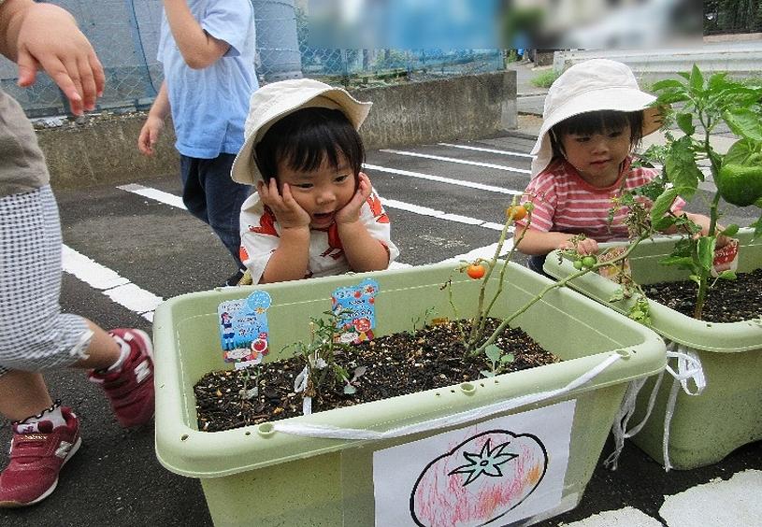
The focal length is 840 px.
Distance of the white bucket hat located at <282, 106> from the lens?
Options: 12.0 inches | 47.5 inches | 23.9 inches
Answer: 47.5 inches
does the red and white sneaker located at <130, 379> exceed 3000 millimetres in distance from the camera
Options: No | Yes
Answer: No
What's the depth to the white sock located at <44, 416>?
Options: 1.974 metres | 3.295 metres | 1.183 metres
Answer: 1.183 metres
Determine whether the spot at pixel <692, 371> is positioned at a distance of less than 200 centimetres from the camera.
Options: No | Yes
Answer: Yes
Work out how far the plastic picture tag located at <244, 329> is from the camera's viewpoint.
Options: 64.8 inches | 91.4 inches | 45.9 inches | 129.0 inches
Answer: 45.9 inches
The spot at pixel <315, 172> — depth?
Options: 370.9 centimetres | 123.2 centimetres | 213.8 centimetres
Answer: 123.2 centimetres
